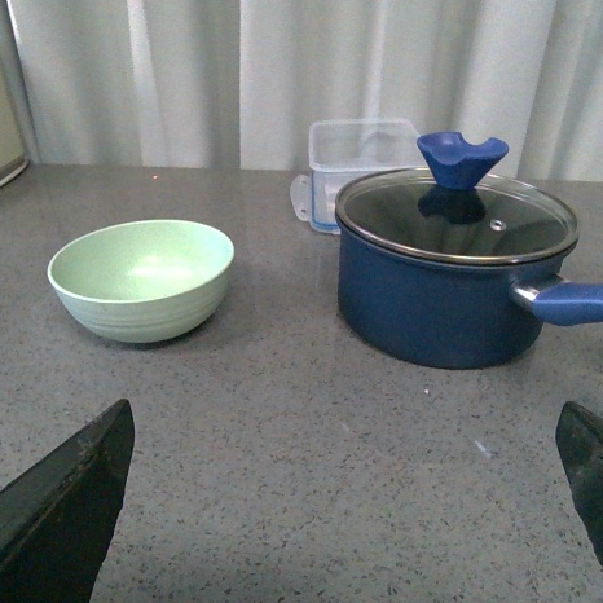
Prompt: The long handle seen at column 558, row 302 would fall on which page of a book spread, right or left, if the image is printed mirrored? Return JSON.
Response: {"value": "left"}

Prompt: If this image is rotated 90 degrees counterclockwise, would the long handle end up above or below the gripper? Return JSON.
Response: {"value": "above"}

